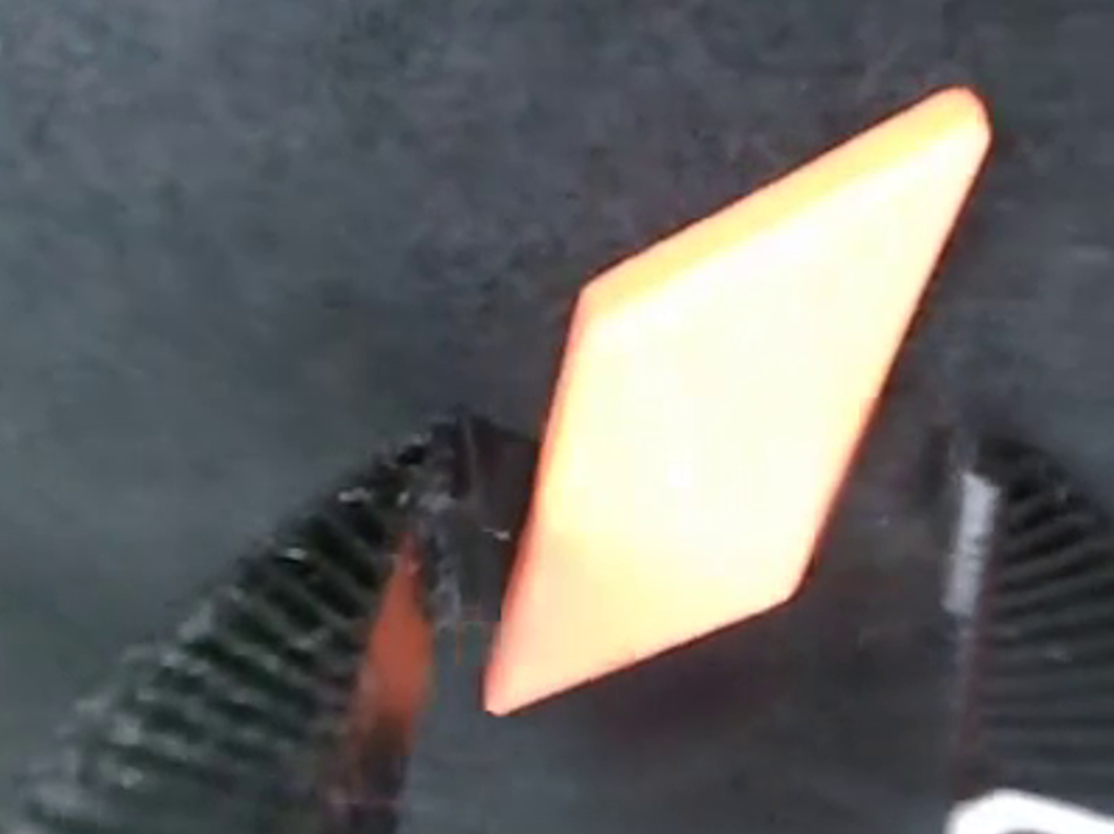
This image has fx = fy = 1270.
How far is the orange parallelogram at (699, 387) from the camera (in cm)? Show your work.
True span: about 2.6 cm
Edges: (573, 333), (853, 454)
Span in pixels = sqrt((853 - 573)^2 + (454 - 333)^2) = 305 px
Distance from the camera = focal length * true span / span in pixels = 1270 * 2.6 / 305 = 10.8 cm
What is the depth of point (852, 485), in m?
0.12
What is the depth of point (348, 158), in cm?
10.6
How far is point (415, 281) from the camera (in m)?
0.11
